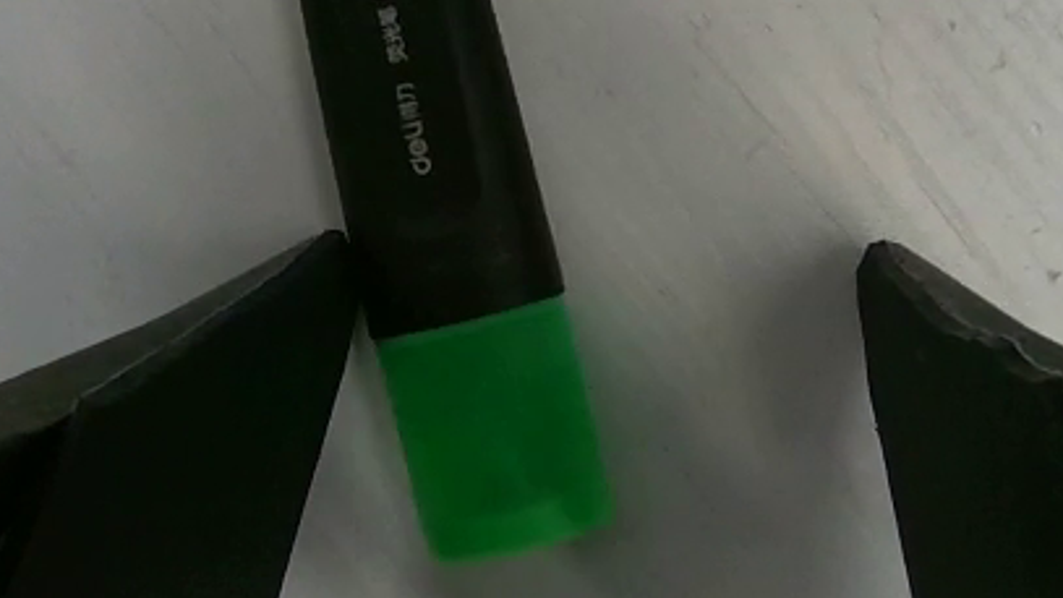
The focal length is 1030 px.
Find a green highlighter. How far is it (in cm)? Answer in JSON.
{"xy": [440, 296], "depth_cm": 13.7}
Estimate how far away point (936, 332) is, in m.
0.112
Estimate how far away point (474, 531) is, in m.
0.136
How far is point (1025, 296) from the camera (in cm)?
15.0
